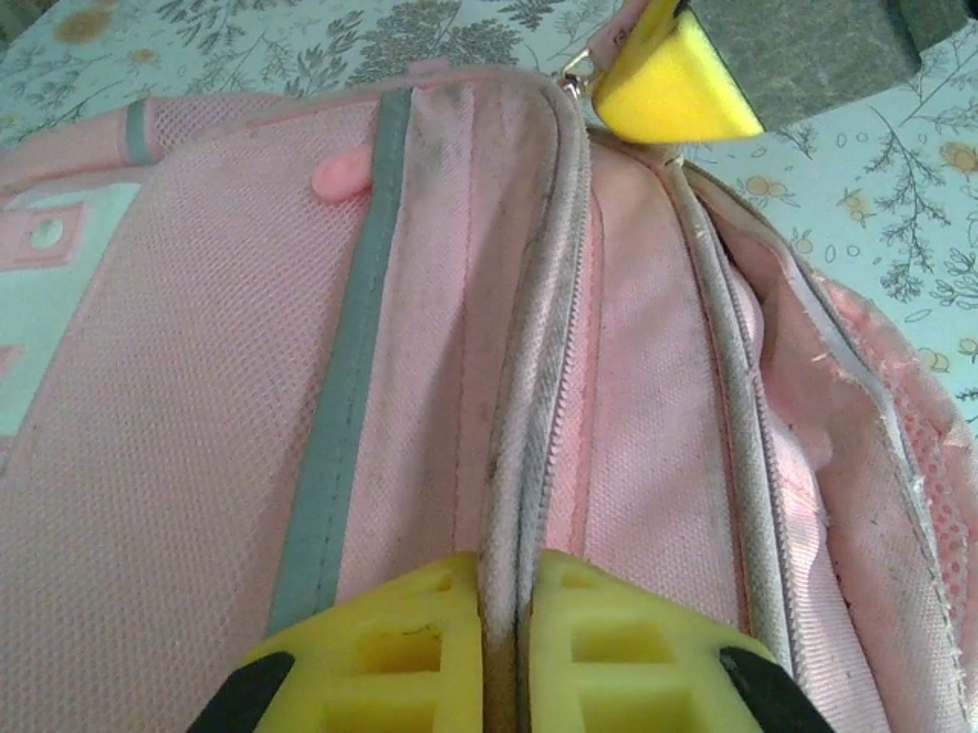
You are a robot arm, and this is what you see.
Is the gripper pointing at the bag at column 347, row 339 tightly enough, meaning within 2cm? Yes or no?
No
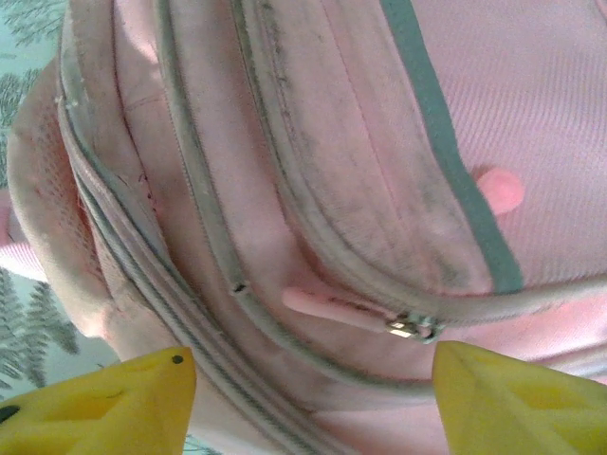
Is the gripper pointing at the bag at column 300, row 191 tightly enough, meaning within 1.6cm? Yes or no?
No
